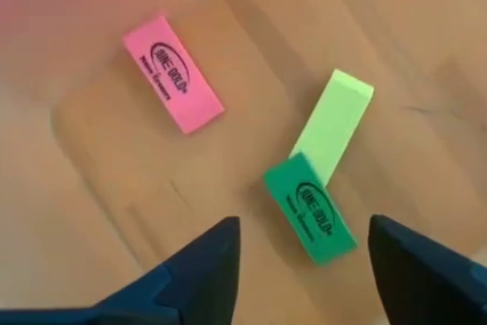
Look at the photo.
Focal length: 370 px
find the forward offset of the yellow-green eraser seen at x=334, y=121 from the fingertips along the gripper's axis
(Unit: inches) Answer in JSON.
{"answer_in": 2.4}
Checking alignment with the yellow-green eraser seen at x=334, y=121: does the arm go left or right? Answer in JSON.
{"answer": "right"}
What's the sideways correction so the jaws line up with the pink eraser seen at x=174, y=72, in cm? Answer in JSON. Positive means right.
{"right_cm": -5.4}
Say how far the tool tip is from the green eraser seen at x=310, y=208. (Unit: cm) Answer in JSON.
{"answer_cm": 4.4}
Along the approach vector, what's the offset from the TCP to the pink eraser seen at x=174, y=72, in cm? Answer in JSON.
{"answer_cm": 6.8}
